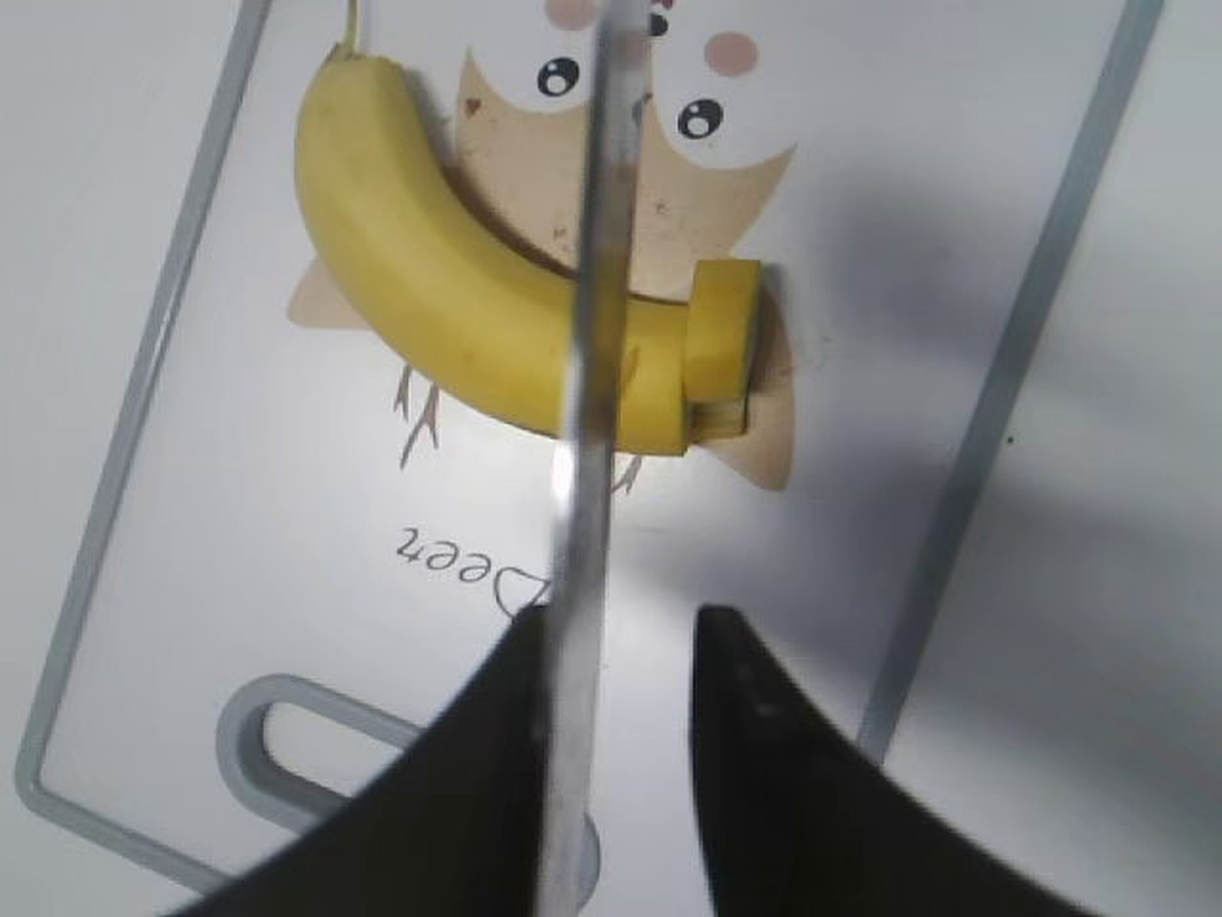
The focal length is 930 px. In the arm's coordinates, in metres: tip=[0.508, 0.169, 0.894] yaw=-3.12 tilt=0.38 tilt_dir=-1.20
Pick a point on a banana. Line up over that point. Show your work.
Banana: at (468, 310)
Going straight down, the gripper lands at: (690, 560)
Offset right in the picture ≈ -0.048 m
Offset up in the picture ≈ 0.059 m
Picture right, in the arm's axes = (cos(yaw), sin(yaw)) = (cos(-3.12), sin(-3.12)) = (-1.000, -0.022)
Picture up, in the arm's axes = (-sin(yaw), cos(yaw)) = (0.022, -1.000)
Move = offset right × picture right + offset up × picture up = -0.048 × (-1.000, -0.022) + 0.059 × (0.022, -1.000) = (0.049, -0.058) m
New position = tip + move = (0.508, 0.169) + (0.049, -0.058) = (0.557, 0.111) m
Distance to move = √(0.049² + (-0.058)²) = 0.076 m
Already lined up (within 0.02 m)? 0.076 ≥ 0.02, so no
